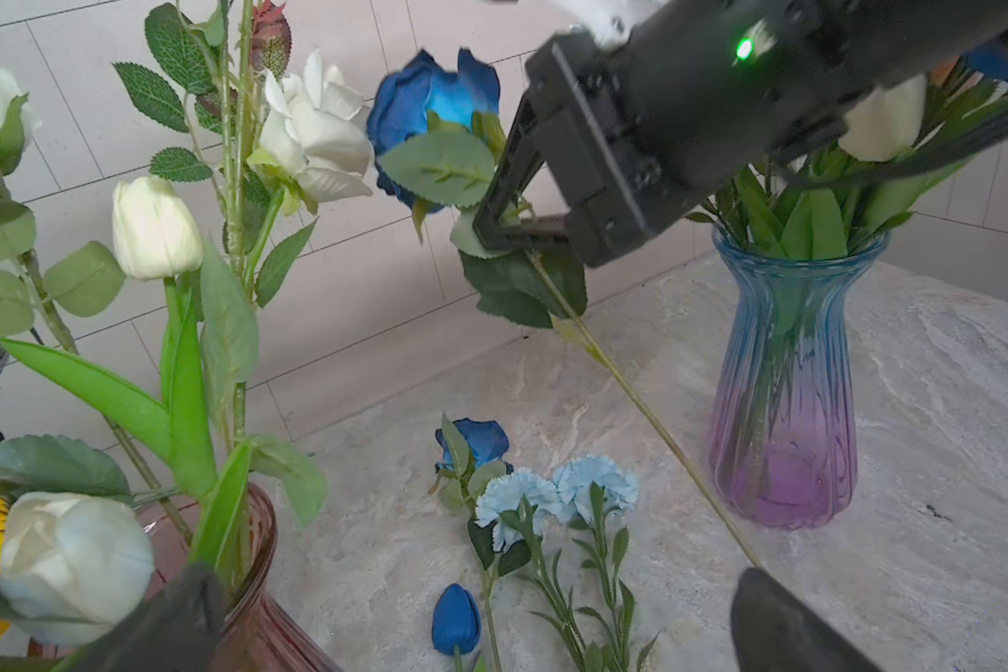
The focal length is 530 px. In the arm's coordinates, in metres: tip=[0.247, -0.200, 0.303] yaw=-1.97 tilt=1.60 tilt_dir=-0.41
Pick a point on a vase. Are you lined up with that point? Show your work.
Vase: at (779, 437)
Going straight down, the gripper lands: below the picture
Gap right in the picture ≈ 0.176 m
Gap up in the picture ≈ 0.239 m
Picture right, in the arm's axes = (cos(yaw), sin(yaw)) = (cos(-1.97), sin(-1.97)) = (-0.389, -0.921)
Picture up, in the arm's axes = (-sin(yaw), cos(yaw)) = (0.921, -0.389)
Move = gap right × picture right + gap up × picture up = 0.176 × (-0.389, -0.921) + 0.239 × (0.921, -0.389) = (0.152, -0.255) m
Target = tip + move = (0.247, -0.200) + (0.152, -0.255) = (0.399, -0.455) m
Distance to move = √(0.152² + (-0.255)²) = 0.297 m
Lined up (within 0.02 m)? 0.297 ≥ 0.02, so no
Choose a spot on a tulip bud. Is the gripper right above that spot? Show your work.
Tulip bud: at (158, 241)
Going straight down, the gripper lands: below the picture
Gap right in the picture ≈ -0.136 m
Gap up in the picture ≈ 0.149 m
Picture right, in the arm's axes = (cos(yaw), sin(yaw)) = (cos(-1.97), sin(-1.97)) = (-0.389, -0.921)
Picture up, in the arm's axes = (-sin(yaw), cos(yaw)) = (0.921, -0.389)
Move = gap right × picture right + gap up × picture up = -0.136 × (-0.389, -0.921) + 0.149 × (0.921, -0.389) = (0.190, 0.067) m
Target = tip + move = (0.247, -0.200) + (0.190, 0.067) = (0.437, -0.133) m
Distance to move = √(0.190² + 0.067²) = 0.201 m
Lined up (within 0.02 m)? 0.201 ≥ 0.02, so no
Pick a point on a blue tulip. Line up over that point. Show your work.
Blue tulip: at (456, 616)
Going straight down, the gripper lands: below the picture
Gap right in the picture ≈ -0.075 m
Gap up in the picture ≈ 0.183 m
Picture right, in the arm's axes = (cos(yaw), sin(yaw)) = (cos(-1.97), sin(-1.97)) = (-0.389, -0.921)
Picture up, in the arm's axes = (-sin(yaw), cos(yaw)) = (0.921, -0.389)
Move = gap right × picture right + gap up × picture up = -0.075 × (-0.389, -0.921) + 0.183 × (0.921, -0.389) = (0.198, -0.002) m
Target = tip + move = (0.247, -0.200) + (0.198, -0.002) = (0.445, -0.202) m
Distance to move = √(0.198² + (-0.002)²) = 0.198 m
Lined up already (within 0.02 m)? 0.198 ≥ 0.02, so no
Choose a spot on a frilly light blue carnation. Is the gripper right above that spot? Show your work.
Frilly light blue carnation: at (588, 470)
Going straight down, the gripper lands: below the picture
Gap right in the picture ≈ 0.038 m
Gap up in the picture ≈ 0.273 m
Picture right, in the arm's axes = (cos(yaw), sin(yaw)) = (cos(-1.97), sin(-1.97)) = (-0.389, -0.921)
Picture up, in the arm's axes = (-sin(yaw), cos(yaw)) = (0.921, -0.389)
Move = gap right × picture right + gap up × picture up = 0.038 × (-0.389, -0.921) + 0.273 × (0.921, -0.389) = (0.237, -0.141) m
Target = tip + move = (0.247, -0.200) + (0.237, -0.141) = (0.484, -0.341) m
Distance to move = √(0.237² + (-0.141)²) = 0.276 m
Lined up (within 0.02 m)? 0.276 ≥ 0.02, so no
